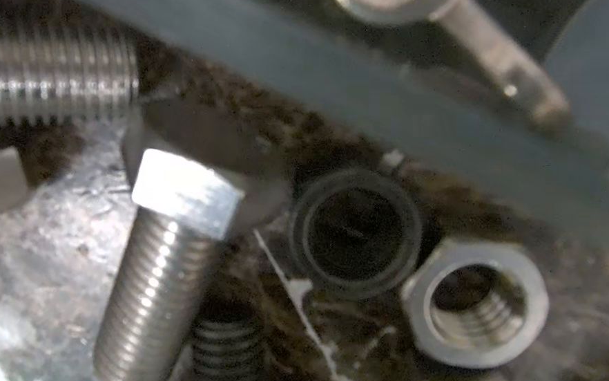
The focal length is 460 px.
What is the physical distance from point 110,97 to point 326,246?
0.137ft

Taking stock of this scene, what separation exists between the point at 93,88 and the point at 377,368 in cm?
7.2

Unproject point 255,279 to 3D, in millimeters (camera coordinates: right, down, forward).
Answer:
(-10, 16, 91)

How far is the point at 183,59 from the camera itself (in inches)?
3.11

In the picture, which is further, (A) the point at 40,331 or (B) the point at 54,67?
(A) the point at 40,331

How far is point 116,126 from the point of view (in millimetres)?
82

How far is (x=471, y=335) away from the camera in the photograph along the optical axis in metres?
0.085

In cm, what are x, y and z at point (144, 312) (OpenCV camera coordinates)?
(-2.7, 1.9, 7.5)

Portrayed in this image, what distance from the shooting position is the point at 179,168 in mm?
60

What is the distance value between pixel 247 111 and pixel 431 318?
4.5 centimetres

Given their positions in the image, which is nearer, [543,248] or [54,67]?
[54,67]

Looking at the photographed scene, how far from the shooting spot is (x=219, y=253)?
7.5cm

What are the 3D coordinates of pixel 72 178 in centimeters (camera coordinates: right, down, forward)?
(-4.5, -0.2, 8.5)

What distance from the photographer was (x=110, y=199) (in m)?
0.086

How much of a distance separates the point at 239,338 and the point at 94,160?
41 millimetres

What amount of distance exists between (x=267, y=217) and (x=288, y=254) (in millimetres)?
21

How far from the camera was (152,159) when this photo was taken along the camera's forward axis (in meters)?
0.059

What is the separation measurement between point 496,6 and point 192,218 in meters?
0.055

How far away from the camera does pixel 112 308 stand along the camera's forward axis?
0.078m

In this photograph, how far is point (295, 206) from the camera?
0.243 ft
